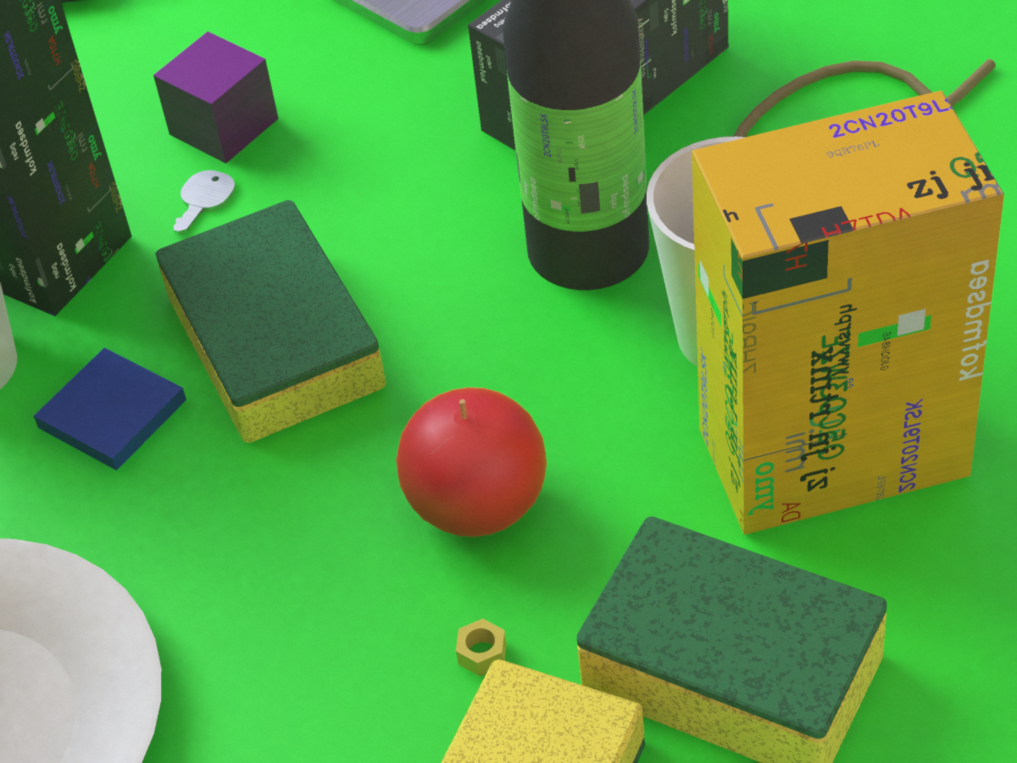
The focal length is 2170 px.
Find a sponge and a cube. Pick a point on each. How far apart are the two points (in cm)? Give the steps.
Sponge: at (270, 320), depth ~ 100.0 cm
Cube: at (216, 97), depth ~ 109.3 cm
Offset in the image plane ~ 12.2 cm
Depth offset = 109.3 - 100.0 = 9.3 cm
Total distance = sqrt(offset in the image plane**2 + depth offset**2) = sqrt(12.2**2 + 9.3**2) = 15.3 cm
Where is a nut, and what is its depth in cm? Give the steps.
Pixel: (477, 636)
Edge pixels: (478, 675), (484, 620)
Span in pixels = sqrt((484 - 478)**2 + (675 - 620)**2) = 55 px
Actual span ~ 2.3 cm
Depth = focal length * actual span / span in pixels = 2170 * 2.3 / 55 = 90.7 cm
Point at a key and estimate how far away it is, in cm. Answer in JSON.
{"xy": [203, 197], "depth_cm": 110.1}
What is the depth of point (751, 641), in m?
0.852
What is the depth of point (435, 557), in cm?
94.2
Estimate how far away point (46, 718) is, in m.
0.899
